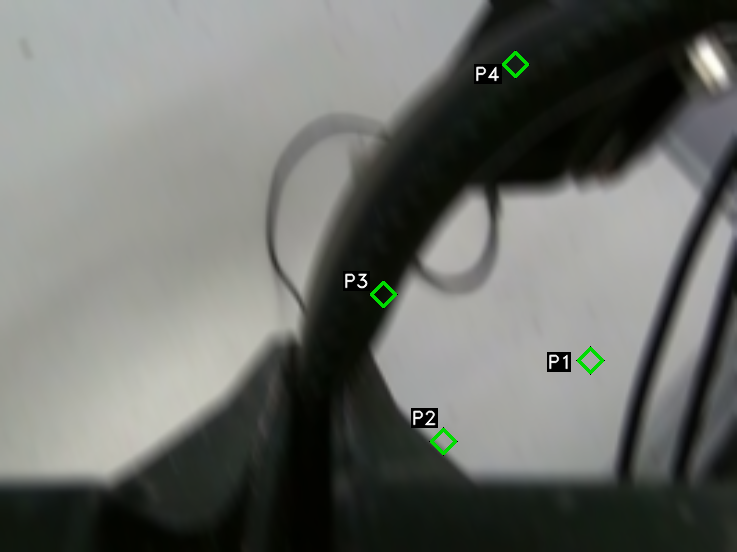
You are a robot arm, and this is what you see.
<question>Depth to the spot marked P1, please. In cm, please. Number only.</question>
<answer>55.0</answer>
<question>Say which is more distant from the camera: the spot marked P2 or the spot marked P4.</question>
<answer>spot marked P2</answer>
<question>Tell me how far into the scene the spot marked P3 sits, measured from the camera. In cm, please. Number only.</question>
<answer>10.9</answer>
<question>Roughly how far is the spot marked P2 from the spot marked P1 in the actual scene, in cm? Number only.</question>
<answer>13.9</answer>
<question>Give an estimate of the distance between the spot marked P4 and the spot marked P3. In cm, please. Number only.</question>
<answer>3.7</answer>
